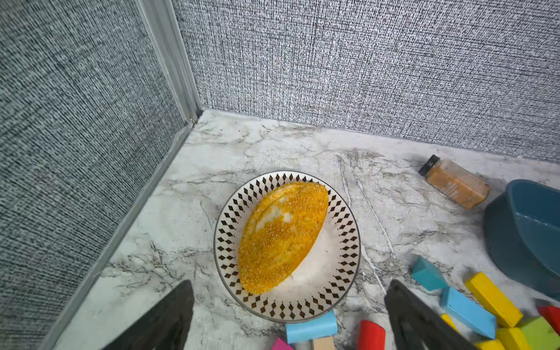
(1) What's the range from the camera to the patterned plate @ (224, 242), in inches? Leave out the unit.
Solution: 10.6
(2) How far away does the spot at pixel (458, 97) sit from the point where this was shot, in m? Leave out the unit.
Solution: 0.416
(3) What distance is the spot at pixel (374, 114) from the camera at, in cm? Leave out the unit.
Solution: 46.2
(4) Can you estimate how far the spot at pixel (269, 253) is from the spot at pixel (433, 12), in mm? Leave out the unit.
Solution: 450
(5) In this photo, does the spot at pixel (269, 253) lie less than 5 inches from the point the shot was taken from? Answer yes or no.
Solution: no
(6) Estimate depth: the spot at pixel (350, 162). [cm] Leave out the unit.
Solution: 40.8
